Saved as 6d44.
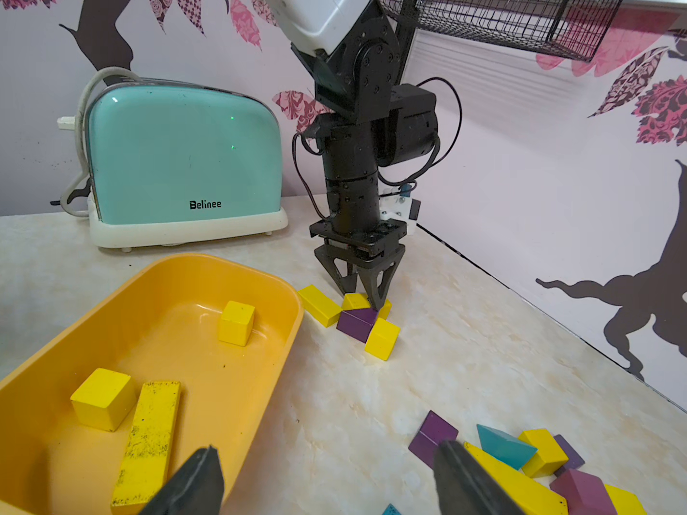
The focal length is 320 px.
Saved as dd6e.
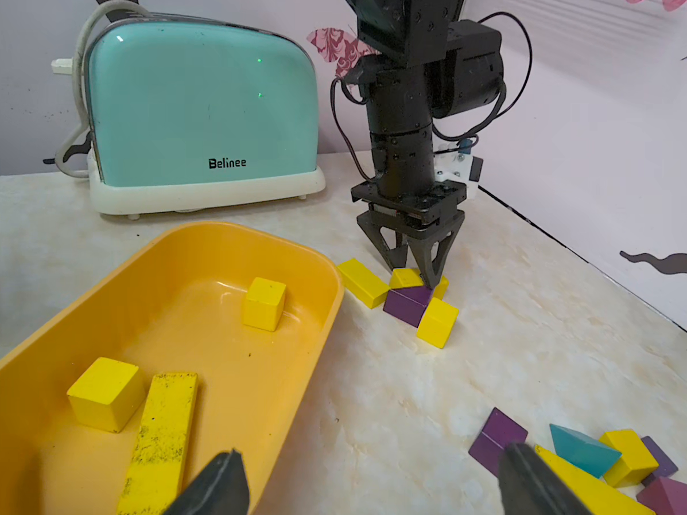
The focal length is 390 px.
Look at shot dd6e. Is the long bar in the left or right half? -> Right
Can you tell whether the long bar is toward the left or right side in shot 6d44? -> Right
